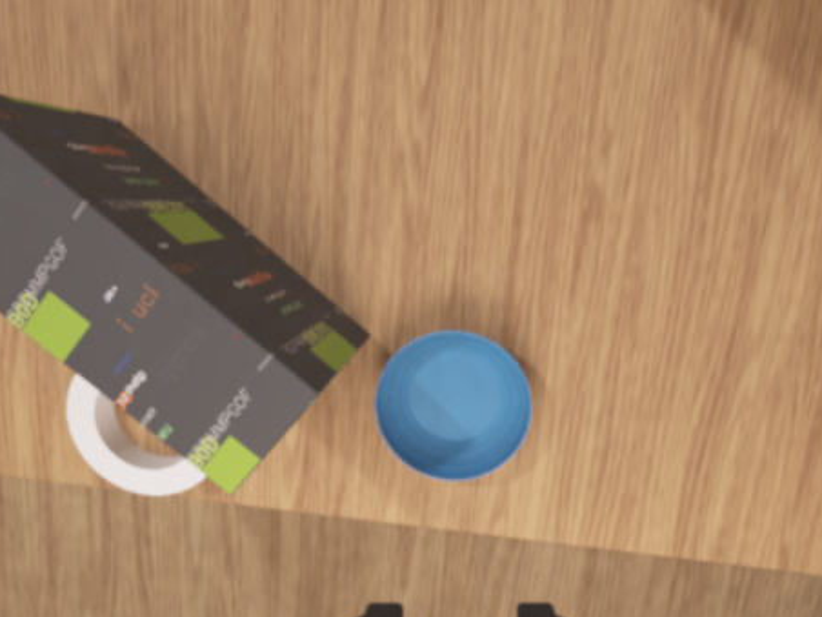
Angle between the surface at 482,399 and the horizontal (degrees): 0
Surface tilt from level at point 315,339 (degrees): 90
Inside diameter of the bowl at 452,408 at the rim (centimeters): 10.4
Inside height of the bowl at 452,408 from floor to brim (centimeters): 2.6
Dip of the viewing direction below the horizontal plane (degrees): 78
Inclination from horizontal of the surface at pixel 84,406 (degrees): 2
